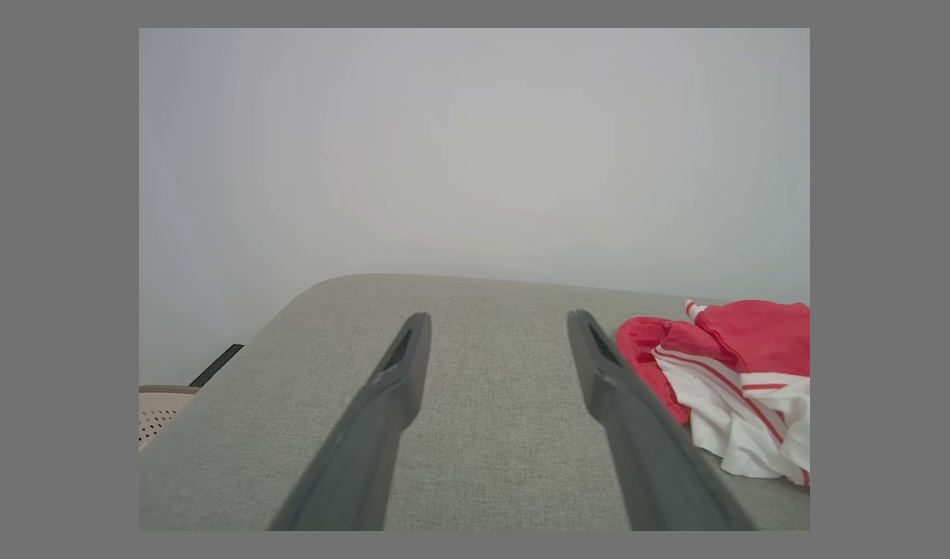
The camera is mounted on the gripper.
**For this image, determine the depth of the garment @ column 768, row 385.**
around 23.8 cm

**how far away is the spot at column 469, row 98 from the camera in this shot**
around 52.6 cm

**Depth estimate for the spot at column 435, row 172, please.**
around 59.0 cm

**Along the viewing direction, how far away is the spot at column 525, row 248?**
around 64.7 cm

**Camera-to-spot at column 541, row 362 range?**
around 34.8 cm

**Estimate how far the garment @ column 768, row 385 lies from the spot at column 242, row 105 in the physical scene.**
around 77.2 cm

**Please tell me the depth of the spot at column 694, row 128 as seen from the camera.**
around 51.4 cm

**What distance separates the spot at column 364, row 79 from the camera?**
around 52.8 cm

